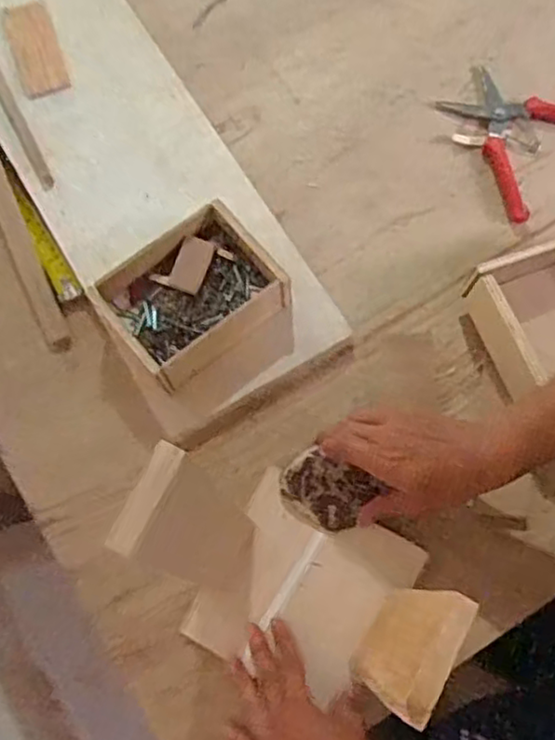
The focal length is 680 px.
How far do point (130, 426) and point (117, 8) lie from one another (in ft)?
1.52

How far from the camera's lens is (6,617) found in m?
1.03

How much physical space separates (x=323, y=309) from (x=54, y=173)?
0.30 meters

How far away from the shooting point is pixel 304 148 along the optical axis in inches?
28.30

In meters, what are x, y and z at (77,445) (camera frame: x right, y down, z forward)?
(-0.178, 0.069, 0.621)

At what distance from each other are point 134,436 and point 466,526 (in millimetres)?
303

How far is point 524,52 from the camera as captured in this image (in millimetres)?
743

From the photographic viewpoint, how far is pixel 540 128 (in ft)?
2.32

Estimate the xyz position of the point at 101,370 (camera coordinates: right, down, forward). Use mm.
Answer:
(-160, 2, 640)

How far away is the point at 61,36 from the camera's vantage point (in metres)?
0.77

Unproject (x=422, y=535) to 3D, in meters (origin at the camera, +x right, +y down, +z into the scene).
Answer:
(0.125, 0.143, 0.567)

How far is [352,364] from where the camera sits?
2.076 ft

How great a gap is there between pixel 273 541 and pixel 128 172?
391mm

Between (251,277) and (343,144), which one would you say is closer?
(251,277)

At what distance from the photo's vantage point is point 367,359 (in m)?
0.64

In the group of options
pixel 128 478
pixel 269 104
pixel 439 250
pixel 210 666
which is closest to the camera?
pixel 210 666

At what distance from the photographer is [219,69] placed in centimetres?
75.7

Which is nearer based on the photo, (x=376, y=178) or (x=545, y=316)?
(x=545, y=316)

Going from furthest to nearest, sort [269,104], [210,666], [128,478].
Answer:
1. [269,104]
2. [128,478]
3. [210,666]

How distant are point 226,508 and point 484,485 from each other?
0.22 meters

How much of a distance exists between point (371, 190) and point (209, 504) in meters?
0.35

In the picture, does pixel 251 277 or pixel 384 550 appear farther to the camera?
pixel 251 277

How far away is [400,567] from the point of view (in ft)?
1.84
